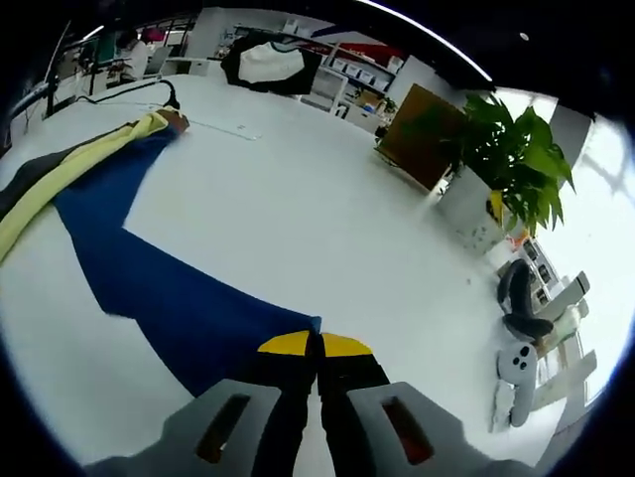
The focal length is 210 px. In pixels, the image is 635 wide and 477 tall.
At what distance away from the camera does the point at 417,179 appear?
20.98 inches

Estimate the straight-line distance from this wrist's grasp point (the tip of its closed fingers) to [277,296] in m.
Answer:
0.040

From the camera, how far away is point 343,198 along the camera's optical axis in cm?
26.4

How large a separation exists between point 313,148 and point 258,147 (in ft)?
0.373

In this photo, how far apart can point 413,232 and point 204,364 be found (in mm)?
294

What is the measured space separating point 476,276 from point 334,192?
11.59 inches

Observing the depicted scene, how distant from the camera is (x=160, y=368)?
0.071 meters

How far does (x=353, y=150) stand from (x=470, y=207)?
0.967 feet

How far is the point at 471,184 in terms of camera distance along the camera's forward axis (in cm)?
34.0

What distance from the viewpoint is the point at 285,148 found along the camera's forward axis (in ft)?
1.005

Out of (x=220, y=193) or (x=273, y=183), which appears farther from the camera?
(x=273, y=183)

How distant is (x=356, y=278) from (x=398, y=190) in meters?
0.279

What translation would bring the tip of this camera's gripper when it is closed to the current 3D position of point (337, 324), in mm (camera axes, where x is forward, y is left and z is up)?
(9, -4, -5)

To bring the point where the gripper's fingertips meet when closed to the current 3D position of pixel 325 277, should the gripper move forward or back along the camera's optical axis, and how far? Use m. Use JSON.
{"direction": "forward", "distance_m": 0.034}

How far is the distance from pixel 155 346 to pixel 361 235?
0.683 ft

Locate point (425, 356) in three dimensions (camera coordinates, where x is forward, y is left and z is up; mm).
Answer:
(140, -94, -101)

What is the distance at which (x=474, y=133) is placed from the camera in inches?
11.80

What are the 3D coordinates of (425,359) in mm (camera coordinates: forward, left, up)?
(138, -93, -103)

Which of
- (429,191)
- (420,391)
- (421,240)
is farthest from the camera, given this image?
(429,191)

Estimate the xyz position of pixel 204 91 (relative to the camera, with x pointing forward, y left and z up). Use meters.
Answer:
(0.444, 0.328, 0.433)

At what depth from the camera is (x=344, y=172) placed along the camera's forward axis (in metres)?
0.329

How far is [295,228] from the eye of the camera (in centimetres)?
18.8

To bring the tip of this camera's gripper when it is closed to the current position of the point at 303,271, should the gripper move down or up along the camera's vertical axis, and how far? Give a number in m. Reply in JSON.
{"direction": "up", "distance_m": 0.030}

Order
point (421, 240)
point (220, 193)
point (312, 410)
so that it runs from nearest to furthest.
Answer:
1. point (312, 410)
2. point (220, 193)
3. point (421, 240)

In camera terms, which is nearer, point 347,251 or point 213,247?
point 213,247

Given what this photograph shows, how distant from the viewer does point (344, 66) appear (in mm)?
3362

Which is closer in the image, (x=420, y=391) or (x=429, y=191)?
(x=420, y=391)
